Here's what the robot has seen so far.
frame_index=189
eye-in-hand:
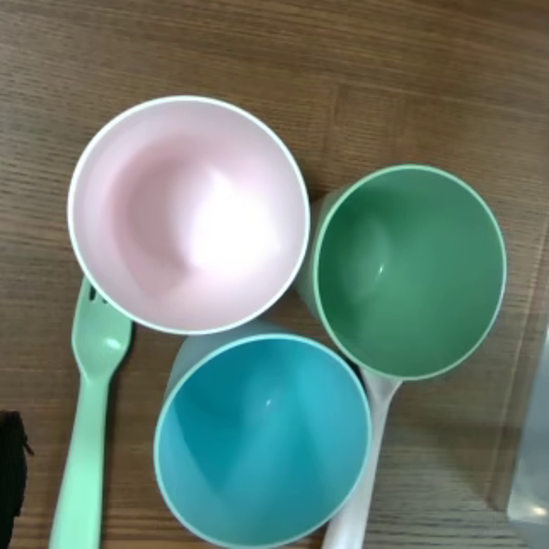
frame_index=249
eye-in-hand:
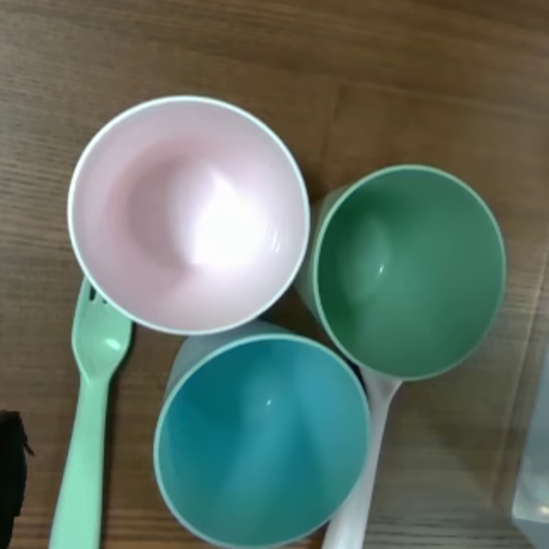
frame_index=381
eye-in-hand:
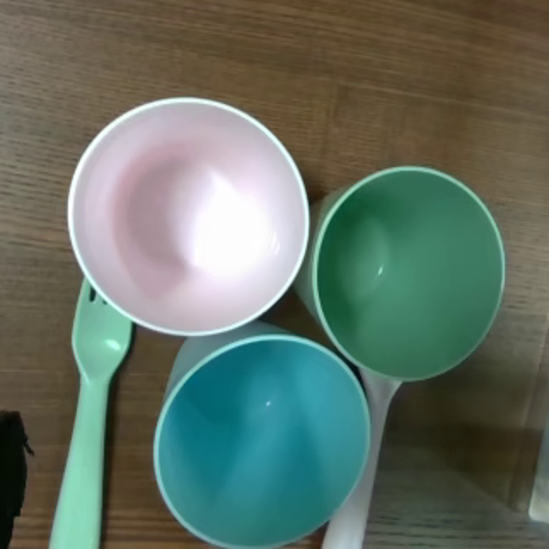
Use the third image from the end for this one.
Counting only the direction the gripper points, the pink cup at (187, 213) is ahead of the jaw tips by 16.4 cm.
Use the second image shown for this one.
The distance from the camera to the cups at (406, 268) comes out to 26.5 cm.
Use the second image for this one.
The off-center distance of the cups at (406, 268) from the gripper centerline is 5.4 cm to the right.
